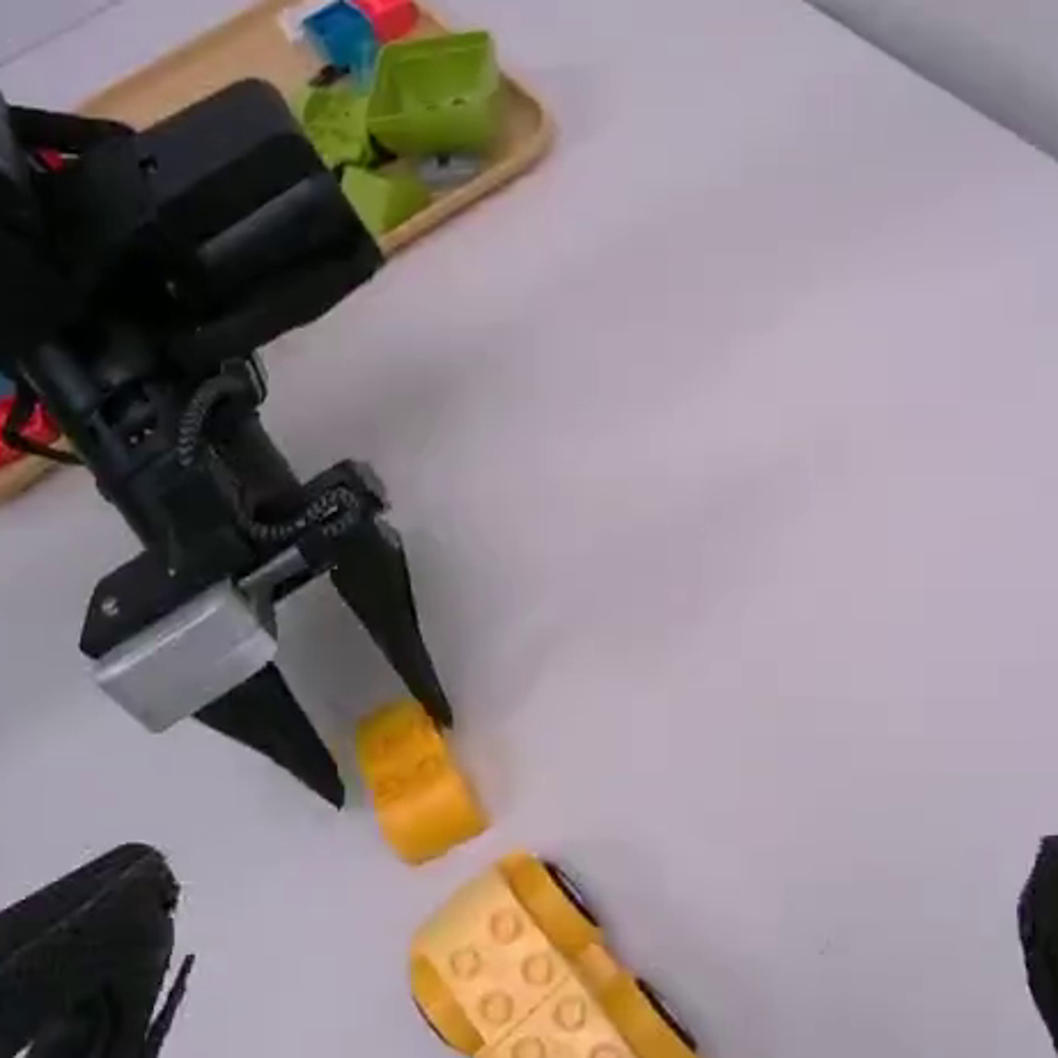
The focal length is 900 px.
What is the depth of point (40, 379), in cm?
26.6
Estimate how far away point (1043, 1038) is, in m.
0.27
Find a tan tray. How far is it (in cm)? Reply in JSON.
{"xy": [244, 47], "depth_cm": 59.2}
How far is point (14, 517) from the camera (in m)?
0.44
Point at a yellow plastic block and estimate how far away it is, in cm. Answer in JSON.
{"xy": [423, 802], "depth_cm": 31.8}
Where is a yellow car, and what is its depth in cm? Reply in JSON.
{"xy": [519, 985], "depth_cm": 26.7}
